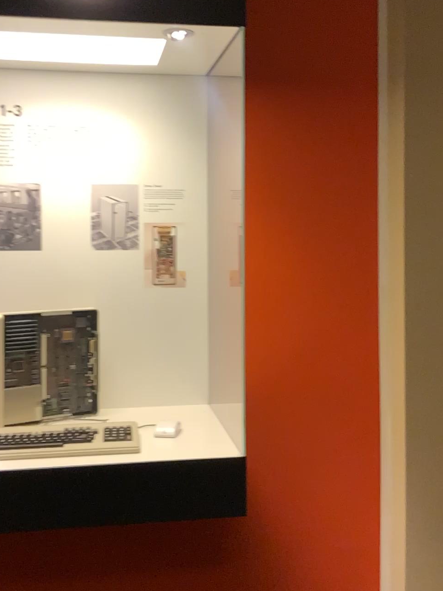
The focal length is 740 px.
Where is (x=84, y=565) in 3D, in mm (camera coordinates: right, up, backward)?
(-442, -867, -2436)

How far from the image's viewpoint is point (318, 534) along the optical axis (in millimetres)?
2581

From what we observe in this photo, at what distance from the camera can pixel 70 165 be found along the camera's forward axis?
1762 millimetres

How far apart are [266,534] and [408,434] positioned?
58 centimetres

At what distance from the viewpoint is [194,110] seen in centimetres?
181

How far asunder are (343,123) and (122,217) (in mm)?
1041

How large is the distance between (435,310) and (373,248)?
293 mm

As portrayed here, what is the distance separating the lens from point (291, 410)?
2.53 m

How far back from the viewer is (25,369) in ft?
6.22

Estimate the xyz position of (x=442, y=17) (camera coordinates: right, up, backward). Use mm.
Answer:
(734, 921, -2388)

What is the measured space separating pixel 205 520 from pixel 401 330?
88 cm

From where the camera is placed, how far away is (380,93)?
8.21 ft

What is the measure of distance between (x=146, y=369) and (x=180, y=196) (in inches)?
17.2

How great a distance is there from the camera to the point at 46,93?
68.0 inches

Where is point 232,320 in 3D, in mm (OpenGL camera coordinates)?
(35, -80, -2374)

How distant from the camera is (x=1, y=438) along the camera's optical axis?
196 centimetres

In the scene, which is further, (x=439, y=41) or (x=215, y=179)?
(x=439, y=41)

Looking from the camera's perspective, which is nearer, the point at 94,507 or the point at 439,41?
the point at 94,507

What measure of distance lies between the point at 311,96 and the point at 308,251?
0.53 m

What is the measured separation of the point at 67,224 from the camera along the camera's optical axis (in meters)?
1.77
